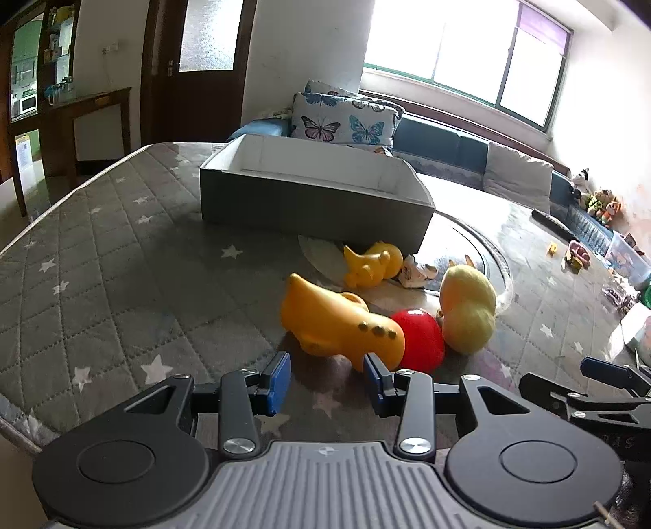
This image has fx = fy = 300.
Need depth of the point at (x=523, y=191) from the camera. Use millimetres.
Looks like 1753 millimetres.
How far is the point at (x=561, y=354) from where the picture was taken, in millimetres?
That's 271 millimetres.
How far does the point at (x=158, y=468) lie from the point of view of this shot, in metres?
It's 0.048 metres away.
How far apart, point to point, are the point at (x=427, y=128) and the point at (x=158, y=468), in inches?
That's roughly 83.7 inches.
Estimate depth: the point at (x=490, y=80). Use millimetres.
2066 millimetres or so.
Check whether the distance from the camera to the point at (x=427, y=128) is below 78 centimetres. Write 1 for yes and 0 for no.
0
